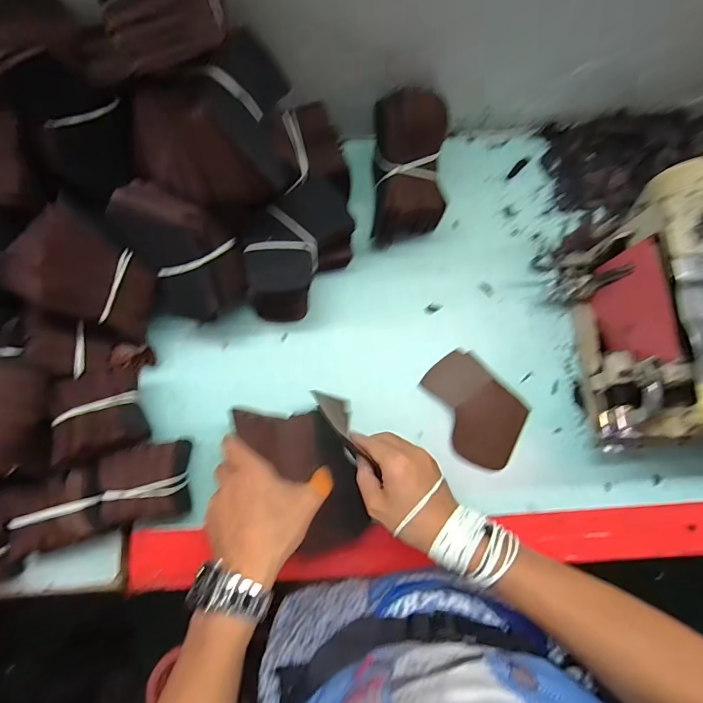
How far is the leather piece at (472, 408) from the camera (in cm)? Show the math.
Edge pixels: (426, 371), (512, 453)
Physical size ≈ 14.1 cm
Apparent size = √((512 - 426)² + (453 - 371)²) = 119 px
Focal length ≈ 410 px
Depth = focal length · physical size / apparent size = 410 · 14.1 / 119 = 48.6 cm
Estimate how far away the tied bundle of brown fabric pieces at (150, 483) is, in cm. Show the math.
Edge pixels: (97, 479), (188, 479)
Physical size ≈ 10.0 cm
Apparent size = 188 - 97 = 91 px
Depth = focal length · physical size / apparent size = 410 · 10.0 / 91 = 45.1 cm
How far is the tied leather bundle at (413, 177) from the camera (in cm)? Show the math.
Edge pixels: (410, 86), (407, 239)
Physical size ≈ 18.1 cm
Apparent size = √((410 - 407)² + (239 - 86)²) = 153 px
Depth = focal length · physical size / apparent size = 410 · 18.1 / 153 = 48.5 cm
